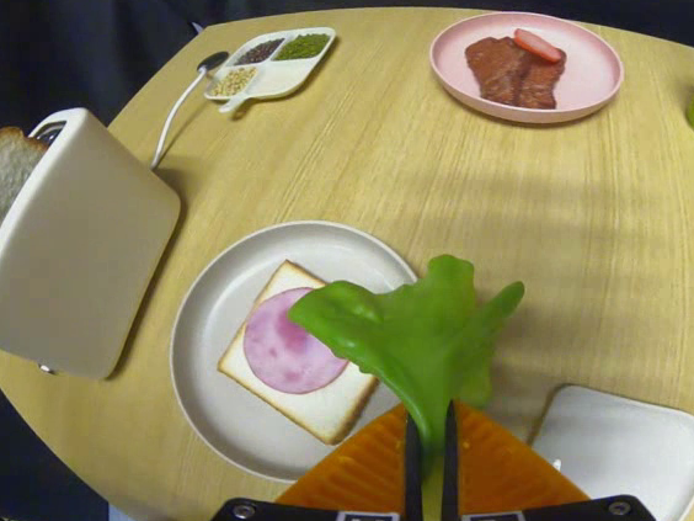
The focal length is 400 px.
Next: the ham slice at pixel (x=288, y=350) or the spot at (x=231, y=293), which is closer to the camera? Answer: ham slice at pixel (x=288, y=350)
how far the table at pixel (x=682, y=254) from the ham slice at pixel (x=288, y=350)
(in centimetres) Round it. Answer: 30
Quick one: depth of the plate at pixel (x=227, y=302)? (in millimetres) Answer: 314
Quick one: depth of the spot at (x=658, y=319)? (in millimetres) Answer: 218
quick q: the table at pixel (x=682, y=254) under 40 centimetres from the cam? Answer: Yep
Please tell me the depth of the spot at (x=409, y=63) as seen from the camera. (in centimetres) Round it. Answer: 41
